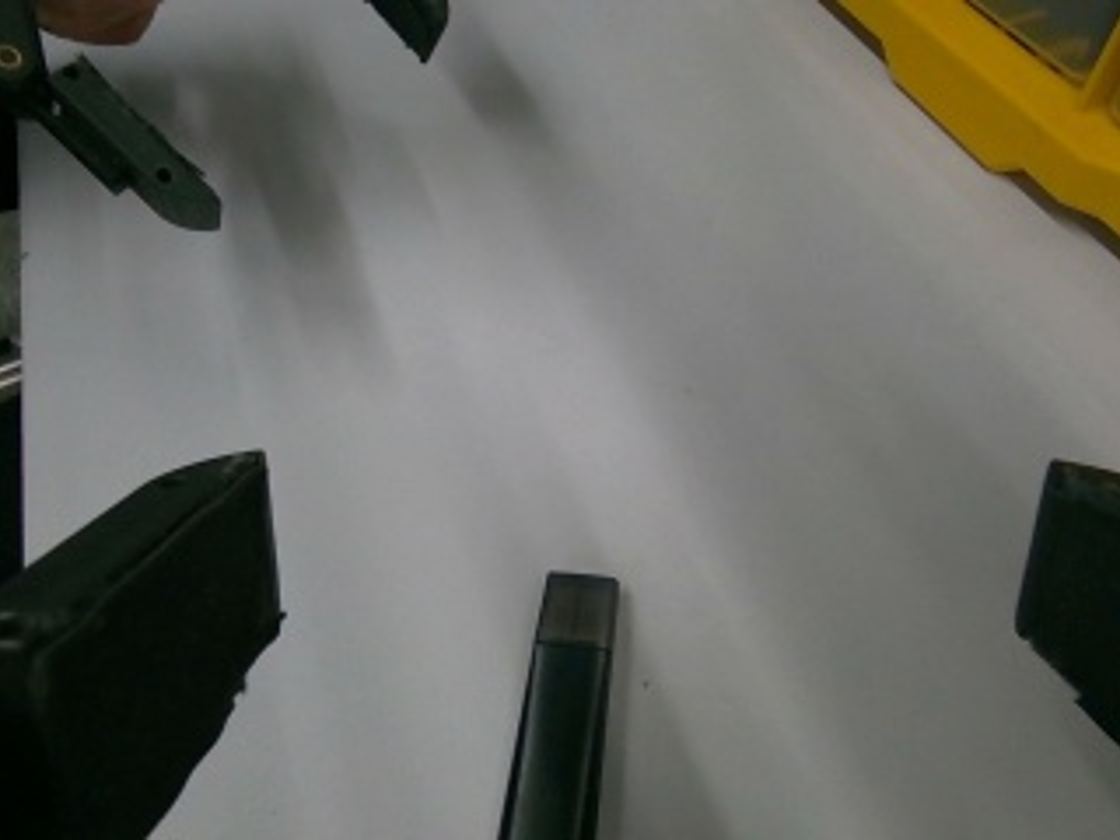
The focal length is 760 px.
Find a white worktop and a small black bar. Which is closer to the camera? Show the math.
White worktop: at (670, 351), depth: about 20.1 cm
Small black bar: at (565, 719), depth: about 15.0 cm
Compare the depths: 15.0 < 20.1
Closer: small black bar
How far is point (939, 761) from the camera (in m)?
0.145
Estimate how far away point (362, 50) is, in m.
0.291
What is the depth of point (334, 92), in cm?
28.0
